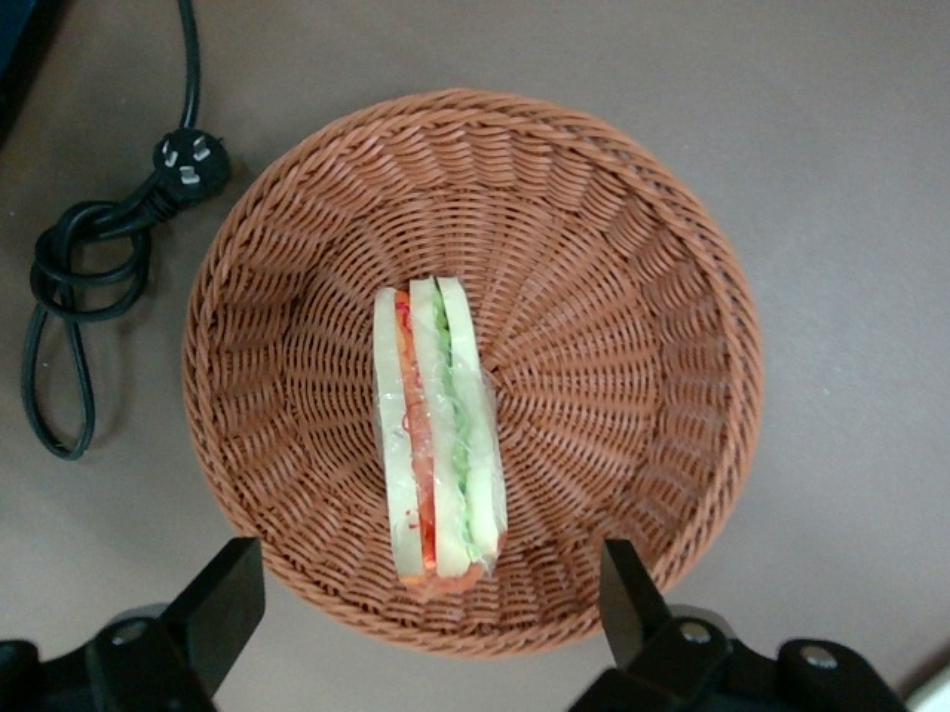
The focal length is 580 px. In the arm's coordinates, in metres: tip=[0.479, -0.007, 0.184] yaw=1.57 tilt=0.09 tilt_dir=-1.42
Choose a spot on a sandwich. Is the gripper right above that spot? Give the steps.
Sandwich: pixel (437, 432)
Where the gripper would land: (467, 447)
Gap right in the image: about -0.013 m
Gap up in the image: about 0.006 m
Image right, in the arm's axes = (cos(yaw), sin(yaw)) = (cos(1.57), sin(1.57)) = (0.001, 1.000)
Image up, in the arm's axes = (-sin(yaw), cos(yaw)) = (-1.000, 0.001)
Move = gap right * image right + gap up * image up = -0.013 * (0.001, 1.000) + 0.006 * (-1.000, 0.001) = (-0.006, -0.013) m
Target = tip + move = (0.479, -0.007) + (-0.006, -0.013) = (0.473, -0.020) m
Distance to move = sqrt((-0.006)^2 + (-0.013)^2) = 0.014 m
Lined up (within 0.02 m)? 0.014 < 0.02, so yes
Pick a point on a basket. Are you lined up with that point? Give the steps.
Basket: pixel (624, 341)
Where the gripper would land: (467, 447)
Gap right in the image: about 0.079 m
Gap up in the image: about 0.036 m
Image right, in the arm's axes = (cos(yaw), sin(yaw)) = (cos(1.57), sin(1.57)) = (0.001, 1.000)
Image up, in the arm's axes = (-sin(yaw), cos(yaw)) = (-1.000, 0.001)
Move = gap right * image right + gap up * image up = 0.079 * (0.001, 1.000) + 0.036 * (-1.000, 0.001) = (-0.036, 0.079) m
Target = tip + move = (0.479, -0.007) + (-0.036, 0.079) = (0.443, 0.072) m
Distance to move = sqrt((-0.036)^2 + 0.079^2) = 0.087 m
Lined up (within 0.02 m)? 0.087 >= 0.02, so no
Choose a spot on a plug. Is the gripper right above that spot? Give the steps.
Plug: pixel (190, 165)
Where the gripper would land: (467, 447)
Gap right in the image: about -0.153 m
Gap up in the image: about 0.133 m
Image right, in the arm's axes = (cos(yaw), sin(yaw)) = (cos(1.57), sin(1.57)) = (0.001, 1.000)
Image up, in the arm's axes = (-sin(yaw), cos(yaw)) = (-1.000, 0.001)
Move = gap right * image right + gap up * image up = -0.153 * (0.001, 1.000) + 0.133 * (-1.000, 0.001) = (-0.133, -0.153) m
Target = tip + move = (0.479, -0.007) + (-0.133, -0.153) = (0.346, -0.160) m
Distance to move = sqrt((-0.133)^2 + (-0.153)^2) = 0.203 m
Lined up (within 0.02 m)? 0.203 >= 0.02, so no
